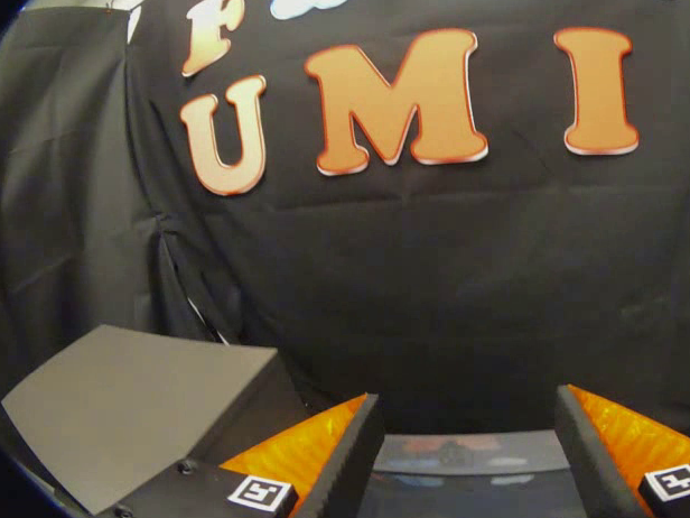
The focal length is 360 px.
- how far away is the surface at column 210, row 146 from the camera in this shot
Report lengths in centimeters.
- 88.9 cm
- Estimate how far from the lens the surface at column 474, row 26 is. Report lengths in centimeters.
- 56.0 cm
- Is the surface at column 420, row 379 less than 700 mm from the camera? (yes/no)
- no
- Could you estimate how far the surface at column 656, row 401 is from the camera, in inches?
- 27.4 in
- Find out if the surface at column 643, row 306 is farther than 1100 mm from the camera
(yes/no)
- no
